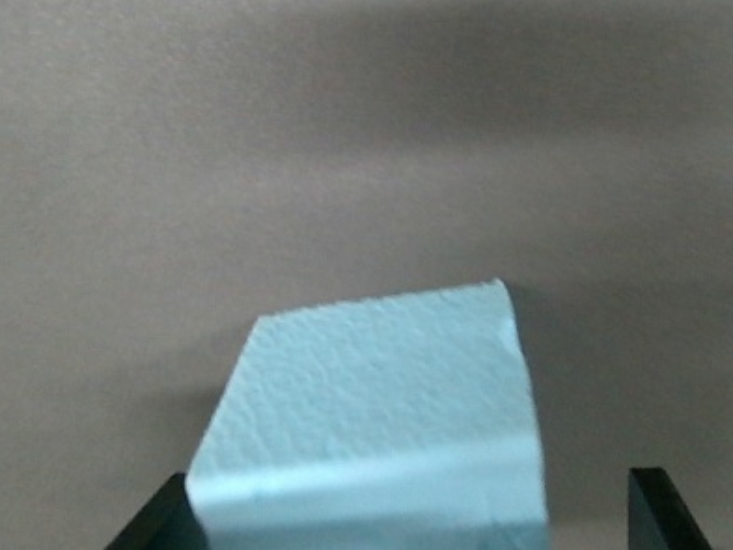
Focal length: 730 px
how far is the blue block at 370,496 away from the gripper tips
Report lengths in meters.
That's about 0.059 m.
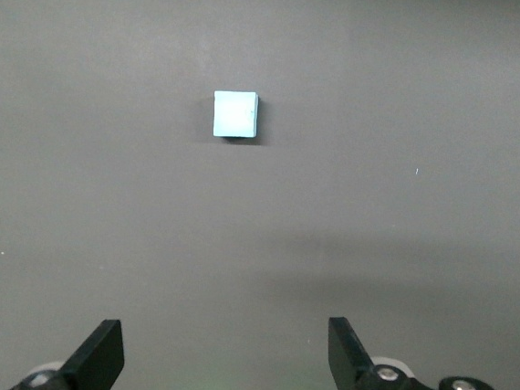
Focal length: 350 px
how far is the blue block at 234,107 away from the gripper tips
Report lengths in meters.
That's about 0.378 m.
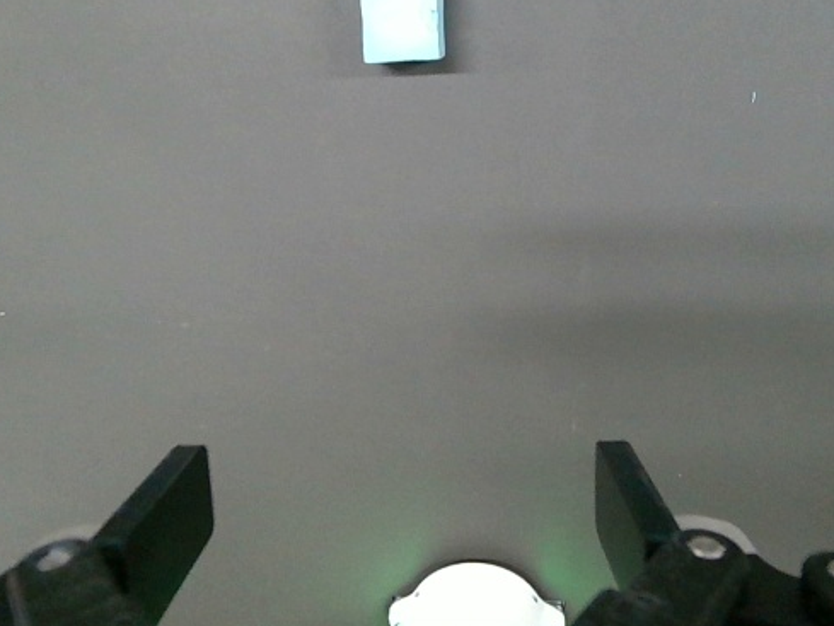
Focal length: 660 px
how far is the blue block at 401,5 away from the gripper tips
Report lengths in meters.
That's about 0.388 m.
